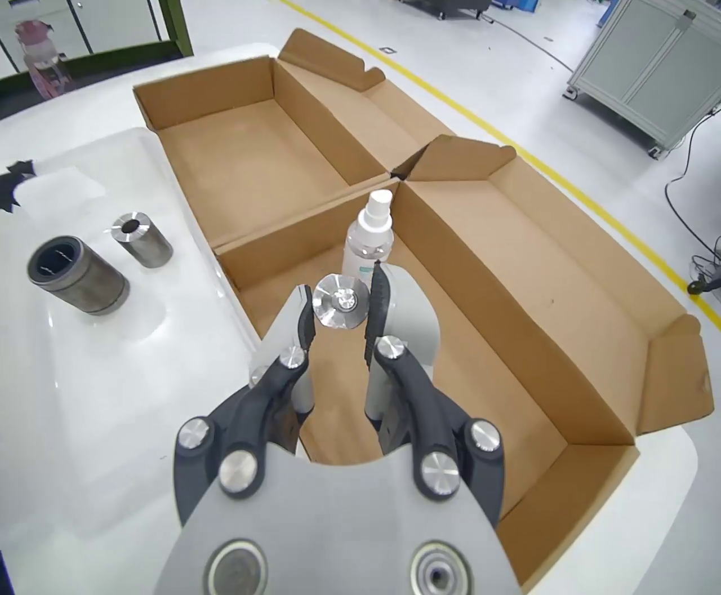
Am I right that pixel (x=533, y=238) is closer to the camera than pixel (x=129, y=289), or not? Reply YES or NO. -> NO
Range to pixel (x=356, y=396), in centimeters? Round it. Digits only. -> 25
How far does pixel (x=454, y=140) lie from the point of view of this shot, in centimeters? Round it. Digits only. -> 30
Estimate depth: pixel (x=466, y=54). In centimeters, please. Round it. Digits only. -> 214
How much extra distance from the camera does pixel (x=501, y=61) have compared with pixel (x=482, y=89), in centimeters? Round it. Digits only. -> 30
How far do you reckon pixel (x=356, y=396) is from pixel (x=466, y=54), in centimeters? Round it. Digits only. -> 295
